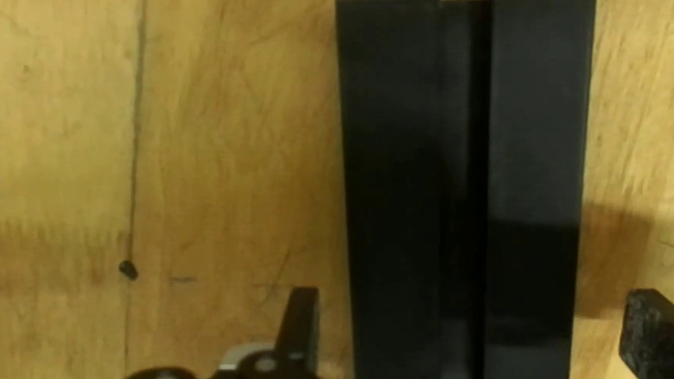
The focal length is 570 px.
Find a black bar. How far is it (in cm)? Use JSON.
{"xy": [540, 19], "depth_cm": 14.0}
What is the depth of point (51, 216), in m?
0.166
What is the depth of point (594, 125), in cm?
16.2
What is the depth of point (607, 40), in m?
0.155
